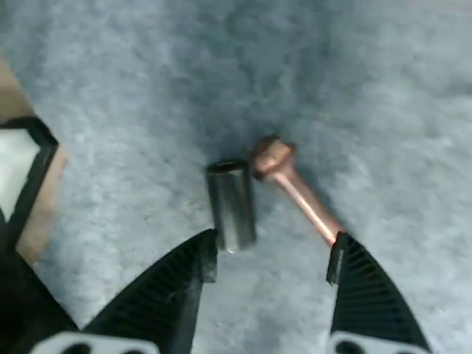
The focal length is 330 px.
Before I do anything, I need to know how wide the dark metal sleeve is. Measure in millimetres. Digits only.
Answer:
16
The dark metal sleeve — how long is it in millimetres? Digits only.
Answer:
36
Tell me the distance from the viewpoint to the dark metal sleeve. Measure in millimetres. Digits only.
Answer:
127
